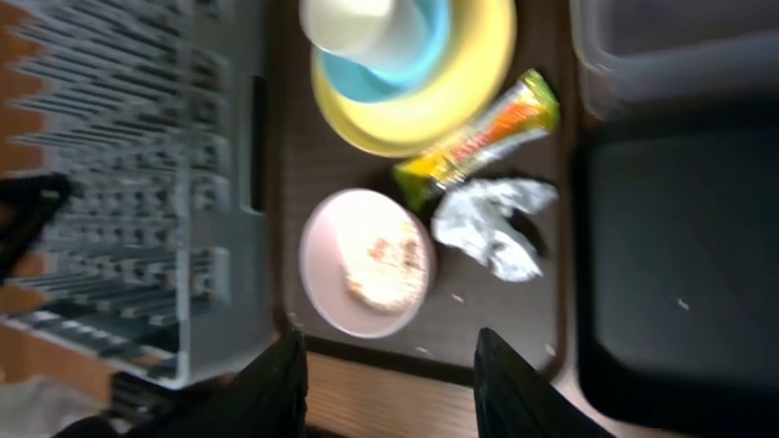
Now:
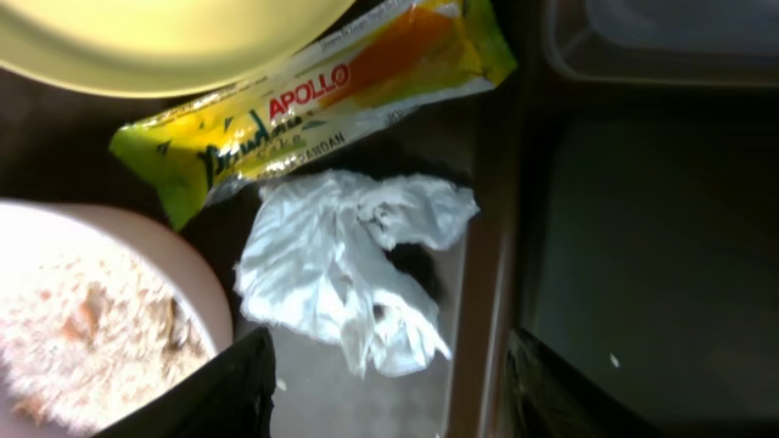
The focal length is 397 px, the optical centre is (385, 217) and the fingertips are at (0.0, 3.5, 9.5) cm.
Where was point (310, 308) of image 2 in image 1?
[465, 239]
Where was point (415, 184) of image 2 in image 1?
[518, 182]
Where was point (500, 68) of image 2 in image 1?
[552, 124]
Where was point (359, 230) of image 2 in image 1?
[489, 206]
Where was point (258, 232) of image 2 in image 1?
[444, 207]
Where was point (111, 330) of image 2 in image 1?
[386, 254]
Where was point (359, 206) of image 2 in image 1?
[489, 194]
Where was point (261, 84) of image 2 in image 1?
[447, 144]
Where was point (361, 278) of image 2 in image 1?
[488, 226]
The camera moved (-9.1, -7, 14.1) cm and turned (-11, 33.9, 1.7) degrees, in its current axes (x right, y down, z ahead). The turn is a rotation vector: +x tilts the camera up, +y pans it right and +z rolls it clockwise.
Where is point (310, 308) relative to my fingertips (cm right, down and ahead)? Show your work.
Match in image 1: (465, 239)
Lens distortion: small
With the camera's turn undone = (465, 239) rotated by (11, -33.9, -1.7) degrees = (219, 160)
Shift in y = 160 - 308 = -148 px
Pixels from centre = 160 - 217 = -57 px
Depth = (focal length * move down - pixels from centre * move ahead) / shift = (397 * (-7) - (-57) * 14.1) / (-148) = (-2779 - (-803.7)) / (-148) = -1975.3 / (-148) = 13.3 cm
Right of the camera = (x - centre x) * depth / focal length = (310 - 385) * 13.3 / 397 = -2.5 cm
Down from the camera = (y - centre y) * depth / focal length = (308 - 217) * 13.3 / 397 = 3.0 cm
From the fingertips = (right, down, depth) - fingertips = (-2.5, 3.0, 13.3) - (0.0, 3.5, 9.5) = (-2.5, -0.5, 3.8) cm
Would the fingertips close on that exact spot? no
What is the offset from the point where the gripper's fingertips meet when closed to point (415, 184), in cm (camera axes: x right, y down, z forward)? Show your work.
Match in image 1: (518, 182)
Lens distortion: small
With the camera's turn undone = (518, 182) rotated by (11, -33.9, -1.7) degrees = (273, 101)
Shift in x = 273 - 415 = -142 px
Pixels from centre = 273 - 385 = -112 px
Depth = (focal length * move right - pixels from centre * move ahead) / shift = (397 * (-9.1) - (-112) * 14.1) / (-142) = (-3612.7 - (-1579.2)) / (-142) = -2033.5 / (-142) = 14.3 cm
Right of the camera = (x - centre x) * depth / focal length = (415 - 385) * 14.3 / 397 = 1.1 cm
Down from the camera = (y - centre y) * depth / focal length = (184 - 217) * 14.3 / 397 = -1.2 cm
From the fingertips = (right, down, depth) - fingertips = (1.1, -1.2, 14.3) - (0.0, 3.5, 9.5) = (1.1, -4.7, 4.8) cm
Would the fingertips close on that exact spot? no
